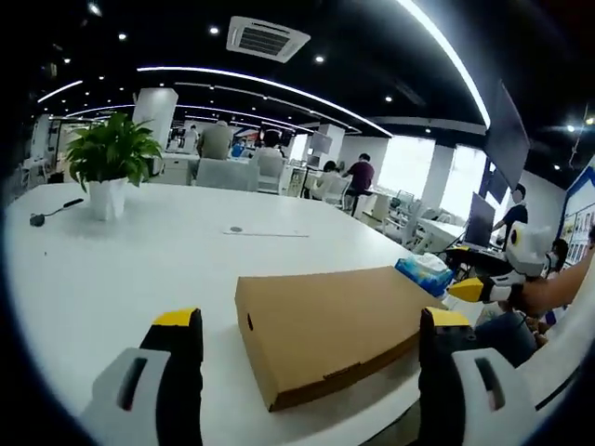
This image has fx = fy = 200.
Input: Tell me how far into the scene the surface at x=360, y=145 sits, measured from the camera.
(A) 6.34 metres
(B) 10.95 metres
Output: (A)
Input: Which object lies further away from the lens, the surface at x=344, y=150 or the surface at x=381, y=172?
(A) the surface at x=344, y=150
(B) the surface at x=381, y=172
Output: (A)
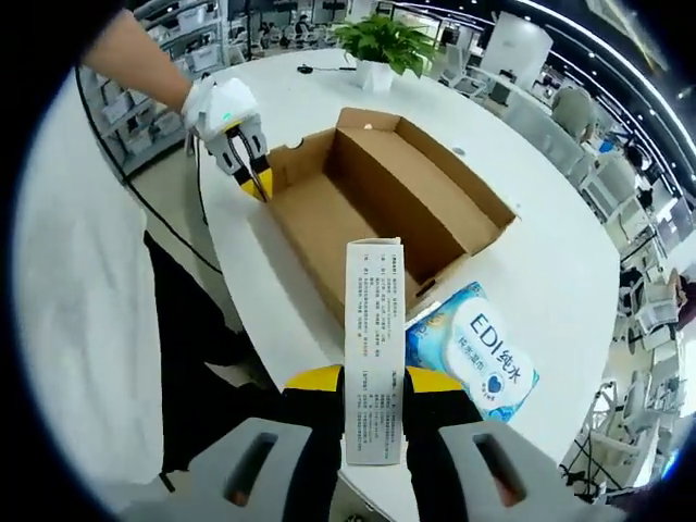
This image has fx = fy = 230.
Input: Tell me how far into the scene the surface at x=370, y=91 sits, measured from the camera.
(A) 1.08 metres
(B) 0.67 metres
(C) 0.41 metres
Output: (B)
Input: Which object lies further away from the lens, the surface at x=533, y=313 or the surface at x=476, y=164?
(A) the surface at x=533, y=313
(B) the surface at x=476, y=164
Output: (B)
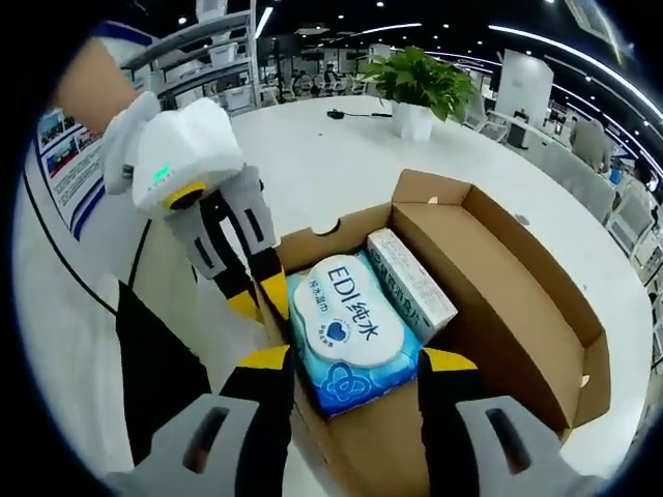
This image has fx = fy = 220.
Input: Tell me how far into the scene the surface at x=308, y=330 sits, measured from the camera.
(A) 0.17 metres
(B) 0.10 metres
(C) 0.28 metres
Output: (A)
Input: Which object lies further away from the lens, the surface at x=336, y=258 or the surface at x=326, y=425?
(A) the surface at x=336, y=258
(B) the surface at x=326, y=425
Output: (A)
